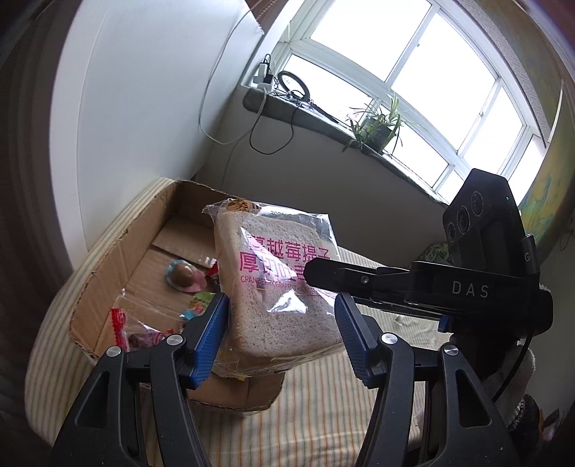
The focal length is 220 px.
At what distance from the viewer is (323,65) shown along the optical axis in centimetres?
109.5

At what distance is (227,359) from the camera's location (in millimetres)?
98

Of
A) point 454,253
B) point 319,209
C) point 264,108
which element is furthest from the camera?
point 319,209

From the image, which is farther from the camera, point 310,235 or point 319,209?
point 319,209

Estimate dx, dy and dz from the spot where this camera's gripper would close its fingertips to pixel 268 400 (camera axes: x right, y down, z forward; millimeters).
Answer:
(-11, 87, 4)

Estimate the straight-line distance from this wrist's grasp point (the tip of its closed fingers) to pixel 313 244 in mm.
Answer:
43

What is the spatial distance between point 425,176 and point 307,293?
1.945m

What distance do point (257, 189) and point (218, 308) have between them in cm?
74.6

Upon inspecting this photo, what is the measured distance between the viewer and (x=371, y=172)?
0.765 metres

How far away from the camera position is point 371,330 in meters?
0.081

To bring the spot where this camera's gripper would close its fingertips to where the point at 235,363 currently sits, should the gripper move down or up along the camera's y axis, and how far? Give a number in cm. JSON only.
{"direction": "down", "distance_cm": 2.7}

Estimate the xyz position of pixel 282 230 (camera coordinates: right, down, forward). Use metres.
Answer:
(0.000, -0.006, 0.148)

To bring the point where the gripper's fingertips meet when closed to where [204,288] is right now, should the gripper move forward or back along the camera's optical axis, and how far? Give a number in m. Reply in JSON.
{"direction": "forward", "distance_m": 0.116}

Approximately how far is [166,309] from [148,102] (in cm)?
26.5

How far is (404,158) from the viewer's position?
1.484m

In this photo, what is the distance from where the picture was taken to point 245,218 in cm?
14.0

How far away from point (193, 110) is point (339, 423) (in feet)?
1.943

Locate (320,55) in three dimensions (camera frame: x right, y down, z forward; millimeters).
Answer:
(237, -1174, 1040)

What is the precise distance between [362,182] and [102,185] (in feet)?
2.638

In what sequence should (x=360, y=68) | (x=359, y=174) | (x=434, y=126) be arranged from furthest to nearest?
1. (x=434, y=126)
2. (x=360, y=68)
3. (x=359, y=174)

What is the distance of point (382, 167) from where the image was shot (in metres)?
0.751

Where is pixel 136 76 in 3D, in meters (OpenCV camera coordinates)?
(-0.164, -0.181, 0.155)

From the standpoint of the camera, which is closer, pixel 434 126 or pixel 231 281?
pixel 231 281

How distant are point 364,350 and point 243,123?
2.467 feet

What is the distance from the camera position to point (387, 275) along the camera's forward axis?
105mm

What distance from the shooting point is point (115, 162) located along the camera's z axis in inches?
8.23
